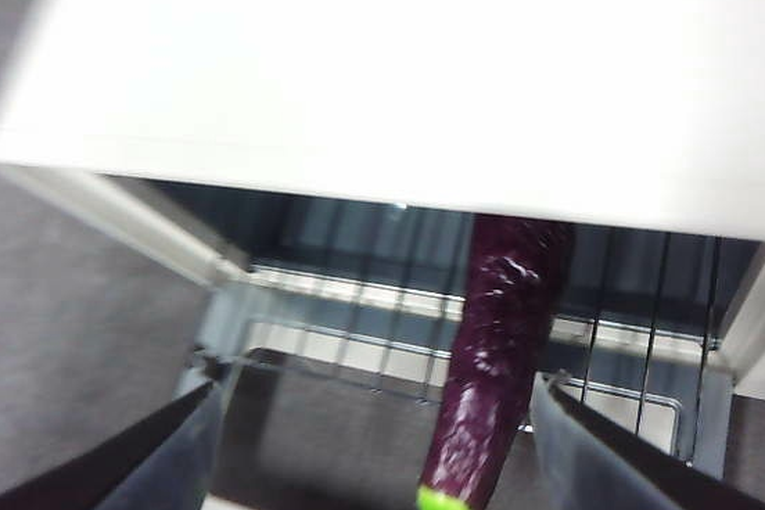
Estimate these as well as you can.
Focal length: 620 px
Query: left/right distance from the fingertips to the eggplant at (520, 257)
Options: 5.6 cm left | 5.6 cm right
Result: 5.6 cm right
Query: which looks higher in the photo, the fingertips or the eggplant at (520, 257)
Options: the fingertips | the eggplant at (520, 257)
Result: the eggplant at (520, 257)
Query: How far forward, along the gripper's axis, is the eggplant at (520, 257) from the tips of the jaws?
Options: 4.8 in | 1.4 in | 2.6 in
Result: 4.8 in
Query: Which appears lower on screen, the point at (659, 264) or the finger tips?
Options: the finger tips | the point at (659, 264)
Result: the finger tips
